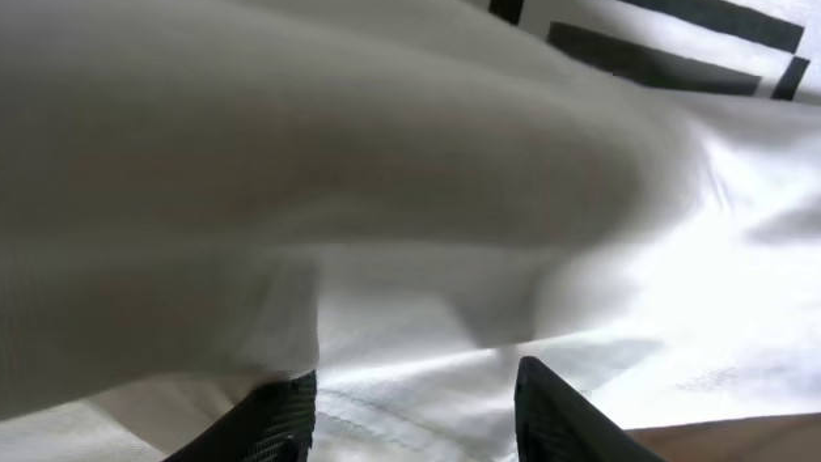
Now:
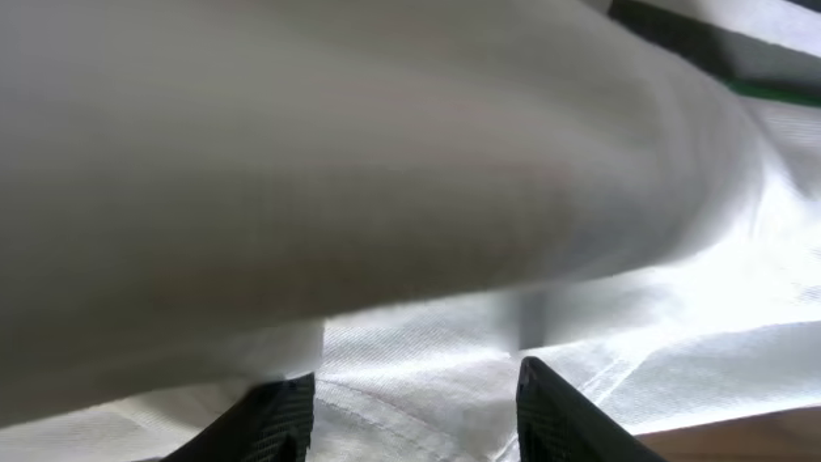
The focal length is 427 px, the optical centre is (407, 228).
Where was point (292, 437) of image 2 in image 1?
on the gripper
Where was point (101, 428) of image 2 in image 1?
out of view
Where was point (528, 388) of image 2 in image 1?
on the gripper
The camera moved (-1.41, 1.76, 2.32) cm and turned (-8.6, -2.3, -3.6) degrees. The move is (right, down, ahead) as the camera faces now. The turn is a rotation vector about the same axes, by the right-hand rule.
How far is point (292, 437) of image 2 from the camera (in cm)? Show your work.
Same point in image 1: it moves with the camera, so can't triangulate
Depth ≈ 8.2 cm
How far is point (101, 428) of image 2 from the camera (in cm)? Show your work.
Same point in image 1: out of view, so can't triangulate
Depth ≈ 9.2 cm
